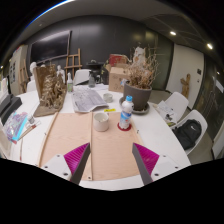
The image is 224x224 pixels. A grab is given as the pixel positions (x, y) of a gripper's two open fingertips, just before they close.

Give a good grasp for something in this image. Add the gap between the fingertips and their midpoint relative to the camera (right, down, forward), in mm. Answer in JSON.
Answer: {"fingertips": [[93, 121], [108, 123]], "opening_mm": 90, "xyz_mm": [-65, 63, 489]}

